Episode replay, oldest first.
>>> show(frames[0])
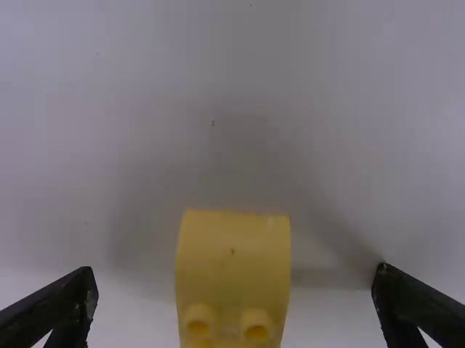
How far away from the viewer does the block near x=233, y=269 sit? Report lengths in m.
The block near x=233, y=269 sits about 0.077 m away.
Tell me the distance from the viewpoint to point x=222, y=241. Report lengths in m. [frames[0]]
Close to 0.080 m.
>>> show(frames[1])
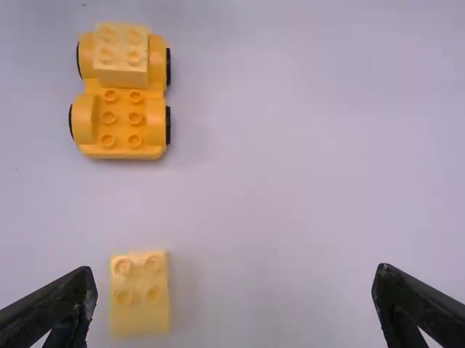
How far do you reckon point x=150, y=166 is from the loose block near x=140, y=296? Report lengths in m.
I get 0.086 m.
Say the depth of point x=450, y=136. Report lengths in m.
It's about 0.269 m away.
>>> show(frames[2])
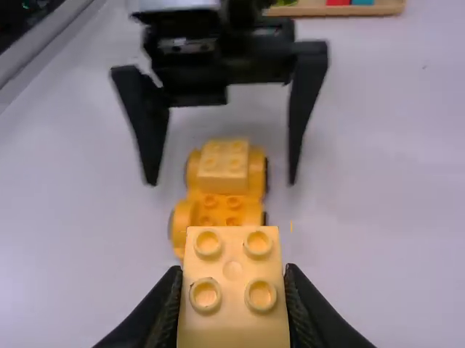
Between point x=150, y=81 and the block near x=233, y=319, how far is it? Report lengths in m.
Somewhere around 0.166 m.
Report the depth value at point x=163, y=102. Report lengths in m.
Depth: 0.219 m.
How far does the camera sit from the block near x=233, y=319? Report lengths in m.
That's 0.084 m.
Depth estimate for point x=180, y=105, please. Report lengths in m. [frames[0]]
0.073 m, roughly.
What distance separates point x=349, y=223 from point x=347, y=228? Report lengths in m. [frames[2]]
About 0.005 m apart.
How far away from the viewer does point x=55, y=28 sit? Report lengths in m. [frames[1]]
0.216 m, roughly.
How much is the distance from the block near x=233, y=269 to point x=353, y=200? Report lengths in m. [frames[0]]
Best guess: 0.039 m.
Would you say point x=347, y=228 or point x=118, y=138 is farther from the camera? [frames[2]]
Point x=118, y=138 is the more distant one.
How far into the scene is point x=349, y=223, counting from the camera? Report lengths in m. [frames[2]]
I'd estimate 0.202 m.
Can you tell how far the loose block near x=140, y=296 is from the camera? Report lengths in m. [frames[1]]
Its depth is about 0.158 m.
